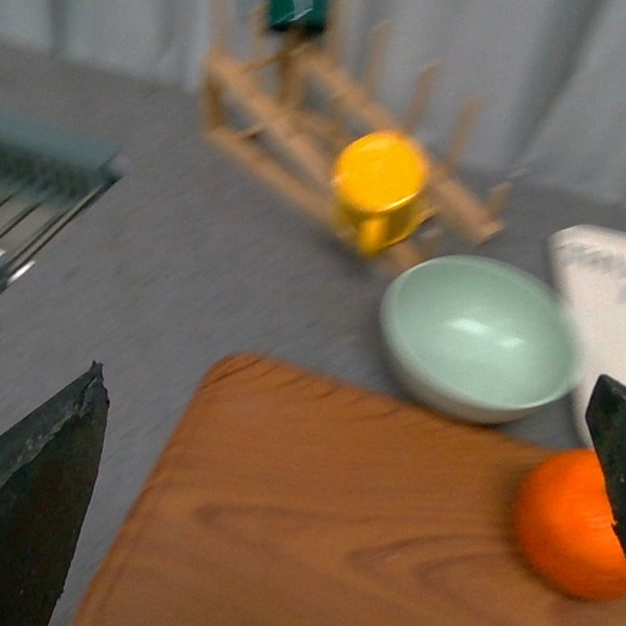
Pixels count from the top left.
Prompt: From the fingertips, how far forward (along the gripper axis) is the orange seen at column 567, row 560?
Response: Looks like 0.107 metres.

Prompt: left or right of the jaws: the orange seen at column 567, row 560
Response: The answer is right.

